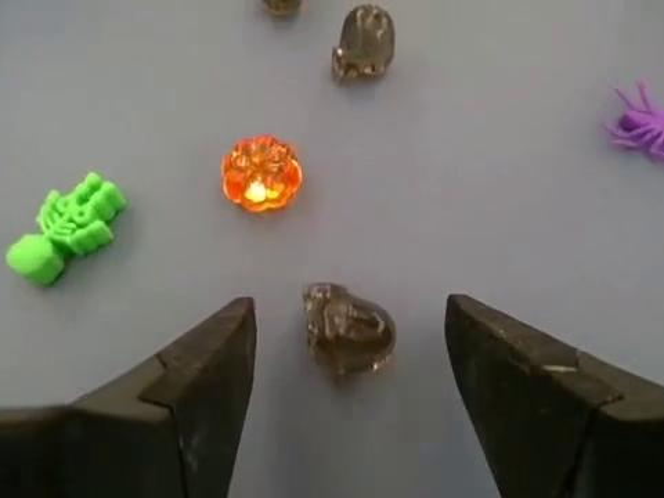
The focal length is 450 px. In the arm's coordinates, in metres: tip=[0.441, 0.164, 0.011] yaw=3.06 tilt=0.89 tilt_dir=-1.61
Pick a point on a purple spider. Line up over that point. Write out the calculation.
Purple spider: pixel (650, 129)
Where the gripper would land: (350, 326)
Error right in the image ≈ 0.097 m
Error up in the image ≈ 0.064 m
Image right, in the arm's axes = (cos(yaw), sin(yaw)) = (cos(3.06), sin(3.06)) = (-0.997, 0.082)
Image up, in the arm's axes = (-sin(yaw), cos(yaw)) = (-0.082, -0.997)
Move = error right × image right + error up × image up = 0.097 × (-0.997, 0.082) + 0.064 × (-0.082, -0.997) = (-0.102, -0.056) m
Goal = tip + move = (0.441, 0.164) + (-0.102, -0.056) = (0.339, 0.108) m
Length of the move = √((-0.102)² + (-0.056)²) = 0.116 m
Lined up already (within 0.02 m)? 0.116 ≥ 0.02, so no
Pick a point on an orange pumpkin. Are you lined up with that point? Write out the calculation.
Orange pumpkin: pixel (260, 165)
Where the gripper would land: (350, 326)
Error right in the image ≈ -0.024 m
Error up in the image ≈ 0.048 m
Image right, in the arm's axes = (cos(yaw), sin(yaw)) = (cos(3.06), sin(3.06)) = (-0.997, 0.082)
Image up, in the arm's axes = (-sin(yaw), cos(yaw)) = (-0.082, -0.997)
Move = error right × image right + error up × image up = -0.024 × (-0.997, 0.082) + 0.048 × (-0.082, -0.997) = (0.020, -0.050) m
Goal = tip + move = (0.441, 0.164) + (0.020, -0.050) = (0.461, 0.114) m
Length of the move = √(0.020² + (-0.050)²) = 0.054 m
Lined up (within 0.02 m)? 0.054 ≥ 0.02, so no
